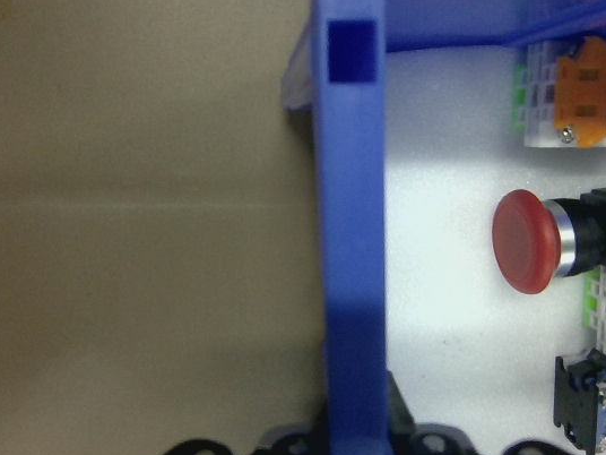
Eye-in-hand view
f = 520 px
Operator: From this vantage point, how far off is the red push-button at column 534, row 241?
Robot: 0.212 metres
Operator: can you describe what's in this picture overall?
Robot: it's a close-up view of a blue plastic piece running down the middle, with a plain brownish surface on the left and a white surface on the right. on the right side there's a red push button with a metal collar and black body, plus an orange part and a few other small components partly cut off by the edge. some dark rounded parts poke in along the bottom, probably belonging to the gripper.
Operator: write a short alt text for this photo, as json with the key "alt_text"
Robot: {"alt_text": "close-up of a blue plastic divider between a brownish surface and a white area holding a red push button and other small parts"}
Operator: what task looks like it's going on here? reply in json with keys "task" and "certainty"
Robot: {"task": "possibly picking or sorting small electrical parts, such as a red push button, from a blue-edged area", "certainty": "low"}
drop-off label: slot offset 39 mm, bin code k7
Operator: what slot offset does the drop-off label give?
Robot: the label gives a slot offset of 39 mm.
